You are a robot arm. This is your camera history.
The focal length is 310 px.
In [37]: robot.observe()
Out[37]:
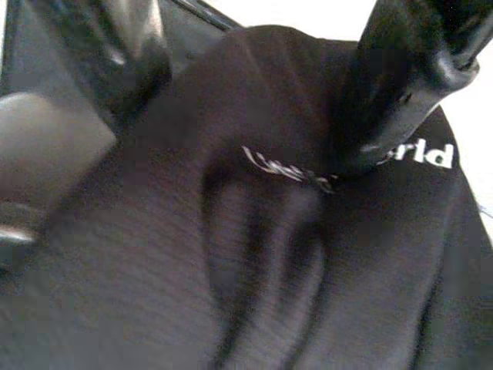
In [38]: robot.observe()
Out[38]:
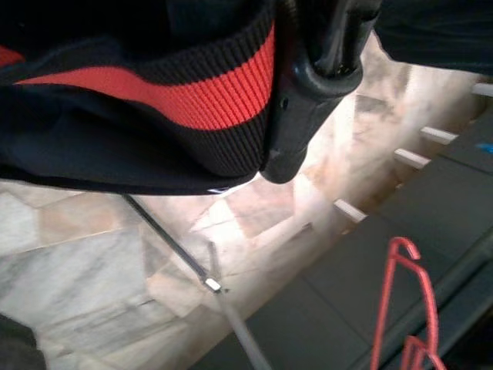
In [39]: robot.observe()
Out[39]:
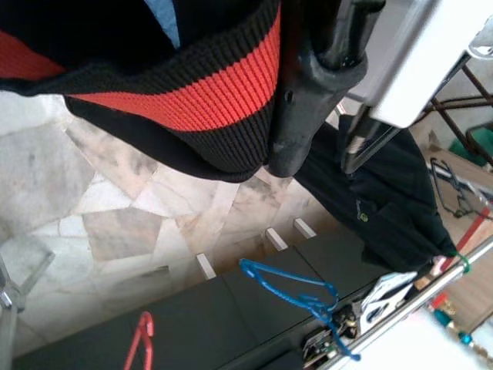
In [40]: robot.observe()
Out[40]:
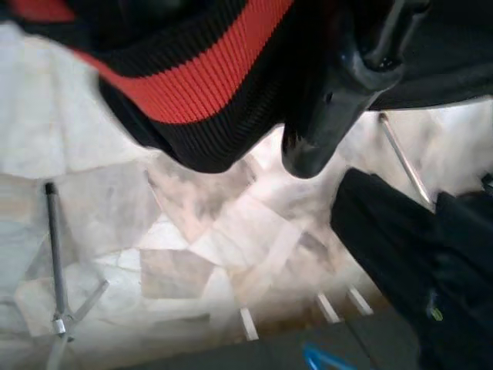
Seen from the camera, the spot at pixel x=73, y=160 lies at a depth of 817 millimeters.
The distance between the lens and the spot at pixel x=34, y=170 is 804 millimeters.
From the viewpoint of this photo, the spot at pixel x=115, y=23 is 90 millimeters away.
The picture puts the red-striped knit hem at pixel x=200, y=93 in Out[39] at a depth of 70 millimeters.
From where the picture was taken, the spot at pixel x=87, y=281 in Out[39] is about 1159 millimeters away.
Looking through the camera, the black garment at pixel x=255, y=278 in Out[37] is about 61 millimeters away.
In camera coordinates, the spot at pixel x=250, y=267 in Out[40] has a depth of 1213 millimeters.
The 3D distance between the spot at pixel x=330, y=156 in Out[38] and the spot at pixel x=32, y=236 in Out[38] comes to 983 millimeters.
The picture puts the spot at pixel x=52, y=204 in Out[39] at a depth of 930 millimeters.
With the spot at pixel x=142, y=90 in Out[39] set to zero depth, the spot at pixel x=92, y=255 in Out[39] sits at 1033 millimeters.
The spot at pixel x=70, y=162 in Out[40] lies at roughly 818 millimeters from the camera.
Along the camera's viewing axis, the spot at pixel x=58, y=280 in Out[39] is 1090 millimeters out.
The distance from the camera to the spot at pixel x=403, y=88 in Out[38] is 1231 millimeters.
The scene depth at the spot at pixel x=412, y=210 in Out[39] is 689 millimeters.
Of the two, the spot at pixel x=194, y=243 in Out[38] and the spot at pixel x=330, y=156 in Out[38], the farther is the spot at pixel x=330, y=156 in Out[38].
